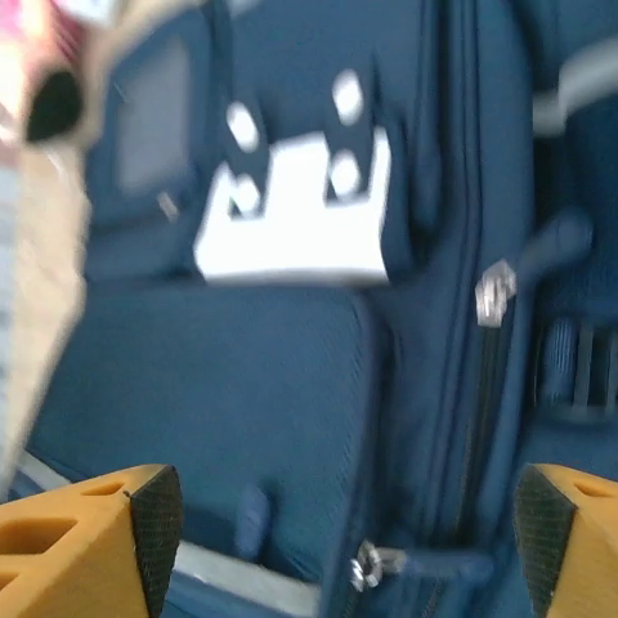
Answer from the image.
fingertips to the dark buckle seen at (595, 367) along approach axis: 7 cm.
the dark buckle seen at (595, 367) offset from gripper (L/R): Right 8 cm.
